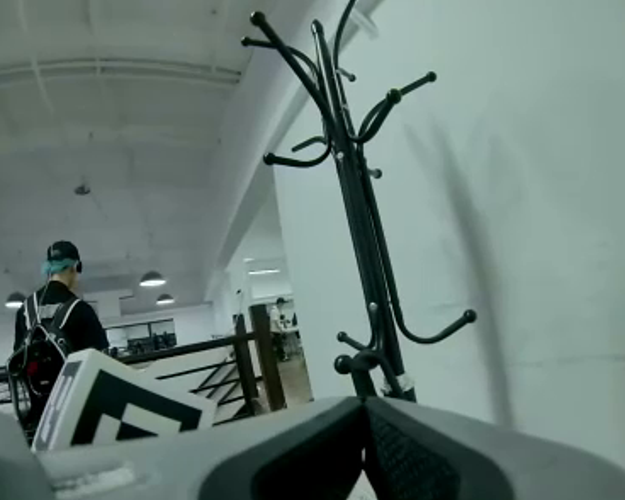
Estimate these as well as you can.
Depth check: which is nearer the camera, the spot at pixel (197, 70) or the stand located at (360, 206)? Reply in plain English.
The stand located at (360, 206) is closest.

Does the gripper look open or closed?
The gripper looks closed, with its fingers meeting or nearly meeting.

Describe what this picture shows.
A gripper points toward a black coat rack by a pale wall, with a black-and-white patterned block and a person wearing a cap and backpack off to the left in a large indoor space.

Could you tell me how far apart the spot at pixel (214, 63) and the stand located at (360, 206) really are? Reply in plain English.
That's roughly 268.6 centimeters.

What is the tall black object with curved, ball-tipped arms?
A coat rack

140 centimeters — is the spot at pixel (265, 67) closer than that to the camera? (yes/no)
No

